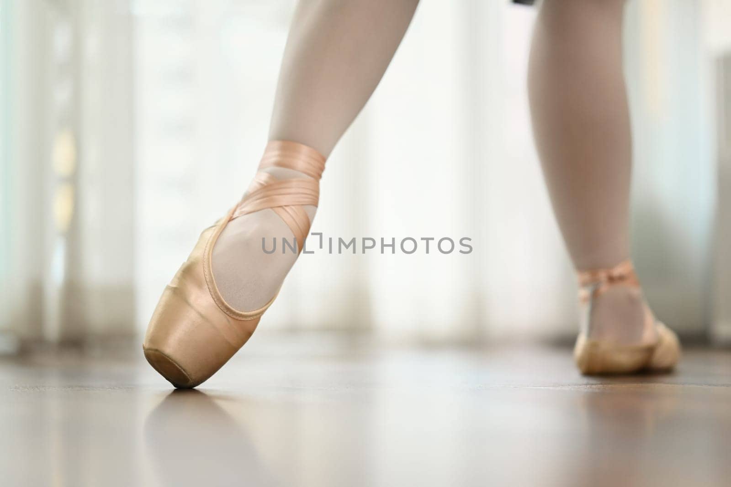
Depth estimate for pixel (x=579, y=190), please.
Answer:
118.6 centimeters
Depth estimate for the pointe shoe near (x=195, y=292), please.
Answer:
95.5 centimeters
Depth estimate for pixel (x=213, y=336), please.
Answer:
95.6 centimeters
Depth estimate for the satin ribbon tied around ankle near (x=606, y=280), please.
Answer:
116.7 centimeters
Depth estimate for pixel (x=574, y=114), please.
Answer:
119.2 centimeters
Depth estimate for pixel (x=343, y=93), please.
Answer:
102.8 centimeters
